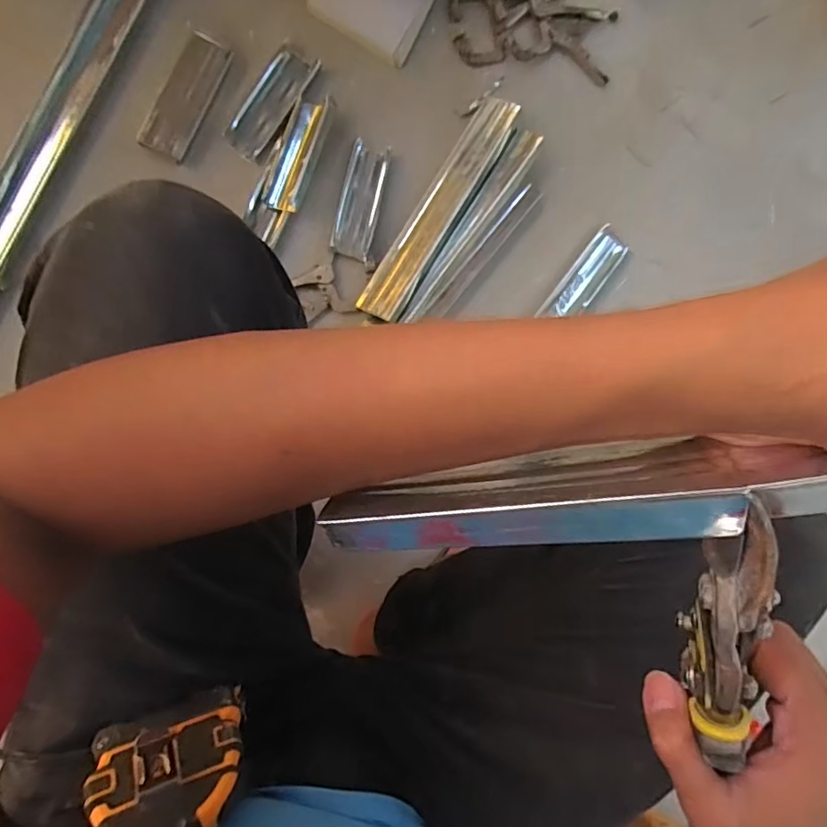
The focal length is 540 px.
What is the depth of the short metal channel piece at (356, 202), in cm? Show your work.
Edges: (363, 141), (340, 256)
Actual span ≈ 14.3 cm
Span in the image = √((363 − 340)² + (256 − 141)²) = 117 px
Distance = focal length × actual span ÷ span in the image = 540 × 14.3 ÷ 117 = 66.0 cm
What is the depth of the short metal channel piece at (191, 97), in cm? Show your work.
Edges: (214, 39), (156, 153)
Actual span ≈ 14.7 cm
Span in the image = √((214 − 156)² + (153 − 39)²) = 128 px
Distance = focal length × actual span ÷ span in the image = 540 × 14.7 ÷ 128 = 62.0 cm
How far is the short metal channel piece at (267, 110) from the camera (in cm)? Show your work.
Edges: (301, 54), (238, 151)
Actual span ≈ 13.7 cm
Span in the image = √((301 − 238)² + (151 − 54)²) = 116 px
Distance = focal length × actual span ÷ span in the image = 540 × 13.7 ÷ 116 = 63.8 cm
